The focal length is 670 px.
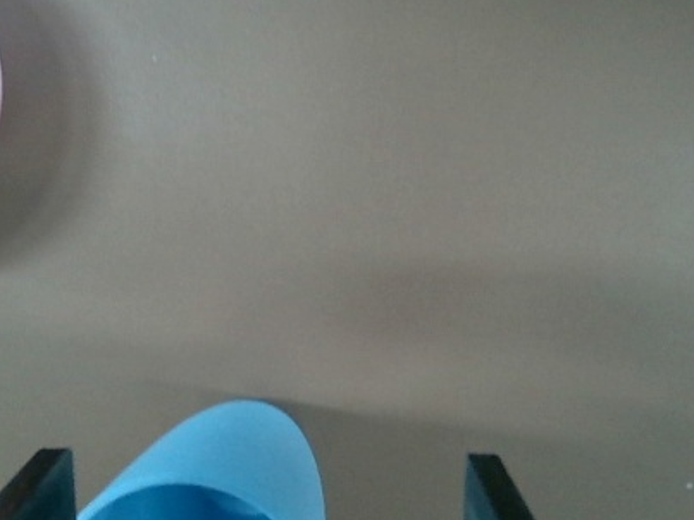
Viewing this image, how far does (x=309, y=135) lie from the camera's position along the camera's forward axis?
0.901ft

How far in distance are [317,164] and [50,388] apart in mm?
152

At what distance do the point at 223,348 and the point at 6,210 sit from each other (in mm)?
111

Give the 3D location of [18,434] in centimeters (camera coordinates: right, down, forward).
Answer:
(-14.5, 7.7, 29.1)

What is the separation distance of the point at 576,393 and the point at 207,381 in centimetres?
15.6

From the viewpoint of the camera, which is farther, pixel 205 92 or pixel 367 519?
pixel 367 519

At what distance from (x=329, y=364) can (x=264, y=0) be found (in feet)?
0.506

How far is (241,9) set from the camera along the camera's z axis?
269mm

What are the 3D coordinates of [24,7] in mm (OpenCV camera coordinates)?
(-136, -107, 270)

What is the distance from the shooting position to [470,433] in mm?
288

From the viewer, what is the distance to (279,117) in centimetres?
27.4

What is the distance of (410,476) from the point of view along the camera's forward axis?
0.954ft

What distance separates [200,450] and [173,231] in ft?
0.335

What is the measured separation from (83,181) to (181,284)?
2.39 inches

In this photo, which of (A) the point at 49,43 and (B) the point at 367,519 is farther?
(B) the point at 367,519

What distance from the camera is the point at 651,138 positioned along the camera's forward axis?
0.897 feet

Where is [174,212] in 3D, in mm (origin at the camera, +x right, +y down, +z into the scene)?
(-73, -20, 279)

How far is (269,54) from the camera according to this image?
27.1cm

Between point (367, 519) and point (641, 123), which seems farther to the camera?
point (367, 519)

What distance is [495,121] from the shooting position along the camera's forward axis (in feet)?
0.896

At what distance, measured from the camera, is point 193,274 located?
0.925ft
